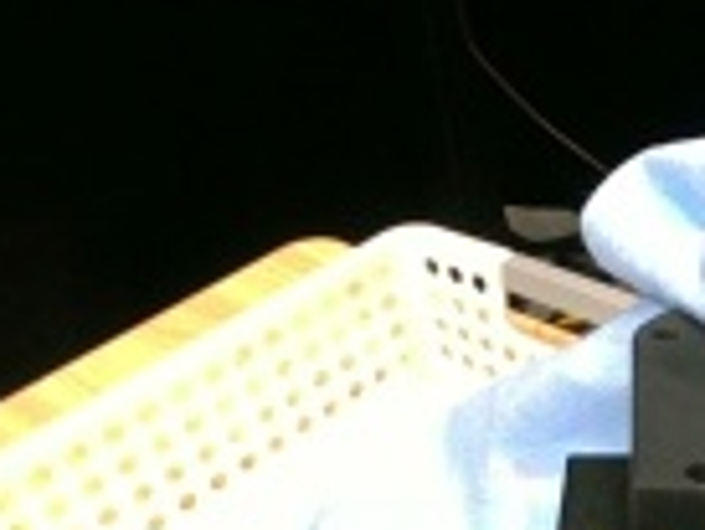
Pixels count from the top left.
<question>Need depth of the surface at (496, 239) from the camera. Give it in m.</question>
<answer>1.68 m</answer>
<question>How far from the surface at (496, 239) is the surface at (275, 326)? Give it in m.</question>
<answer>1.22 m</answer>
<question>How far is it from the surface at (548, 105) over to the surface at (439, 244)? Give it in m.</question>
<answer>1.14 m</answer>
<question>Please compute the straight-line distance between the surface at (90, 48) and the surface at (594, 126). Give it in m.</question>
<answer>0.66 m</answer>
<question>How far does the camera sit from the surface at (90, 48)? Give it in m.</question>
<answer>1.37 m</answer>
